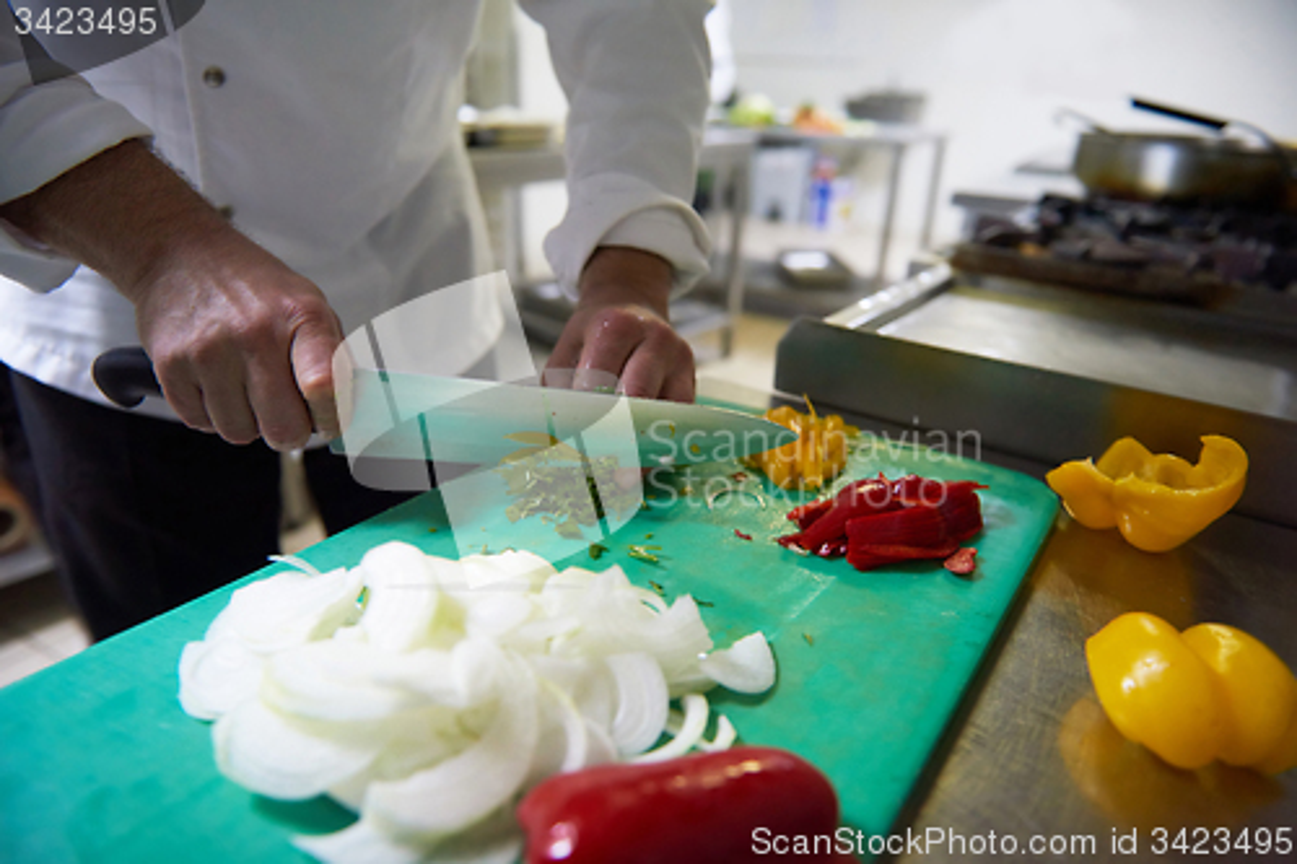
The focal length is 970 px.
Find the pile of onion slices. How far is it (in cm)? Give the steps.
Position in the image: (450, 694)
Endpoints: (185, 709), (771, 668)
Size in pixels = sqrt((771 - 185)^2 + (709 - 668)^2) = 587 px
Actual size: about 22.8 cm
Depth = focal length * actual size / size in pixels = 970 * 22.8 / 587 = 37.7 cm
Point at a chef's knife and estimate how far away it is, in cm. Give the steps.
Position in the image: (499, 416)
Endpoints: (94, 380), (795, 437)
Size in pixels = sqrt((795 - 94)^2 + (437 - 380)^2) = 703 px
Actual size: about 40.4 cm
Depth = focal length * actual size / size in pixels = 970 * 40.4 / 703 = 55.7 cm
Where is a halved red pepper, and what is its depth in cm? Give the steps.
Position in the image: (680, 810)
Endpoints: (520, 821), (836, 797)
Size in pixels = sqrt((836 - 520)^2 + (821 - 797)^2) = 317 px
Actual size: about 10.4 cm
Depth = focal length * actual size / size in pixels = 970 * 10.4 / 317 = 31.8 cm
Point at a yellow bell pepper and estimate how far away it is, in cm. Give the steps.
Position in the image: (1153, 491)
Endpoints: (1062, 496), (1246, 478)
Size in pixels = sqrt((1246 - 1062)^2 + (496 - 478)^2) = 185 px
Actual size: about 10.0 cm
Depth = focal length * actual size / size in pixels = 970 * 10.0 / 185 = 52.4 cm
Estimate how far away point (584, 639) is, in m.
0.413
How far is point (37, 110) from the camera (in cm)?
45.3
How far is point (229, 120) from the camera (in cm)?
58.3
